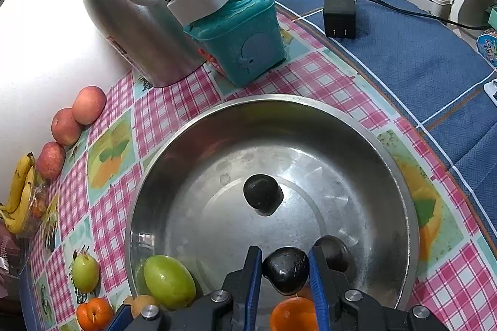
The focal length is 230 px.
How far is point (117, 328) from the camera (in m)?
0.116
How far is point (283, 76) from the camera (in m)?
0.223
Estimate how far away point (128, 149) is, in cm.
24.7
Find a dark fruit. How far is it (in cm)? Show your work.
Position in the image: (284, 267)
Edge pixels: (272, 283), (305, 253)
Apparent size = sqrt((305 - 272)^2 + (283 - 253)^2) = 45 px
Physical size ≈ 2.4 cm
Depth = focal length * physical size / apparent size = 230 * 2.4 / 45 = 12.3 cm
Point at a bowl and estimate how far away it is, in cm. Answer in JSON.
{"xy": [342, 185], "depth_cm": 17.4}
